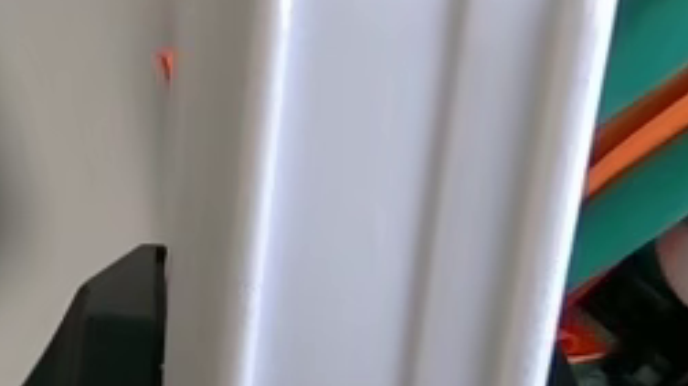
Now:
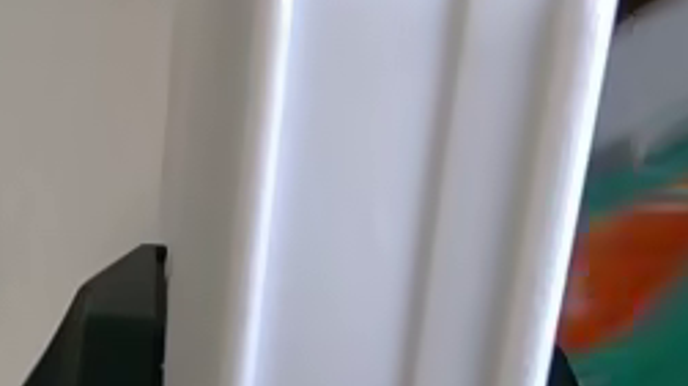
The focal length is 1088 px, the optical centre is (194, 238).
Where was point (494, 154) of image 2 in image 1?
moved
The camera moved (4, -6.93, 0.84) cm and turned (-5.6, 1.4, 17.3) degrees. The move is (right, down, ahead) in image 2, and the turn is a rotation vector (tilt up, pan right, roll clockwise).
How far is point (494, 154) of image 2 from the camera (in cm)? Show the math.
In image 1: it moved, so can't triangulate
Estimated depth ≈ 7.7 cm
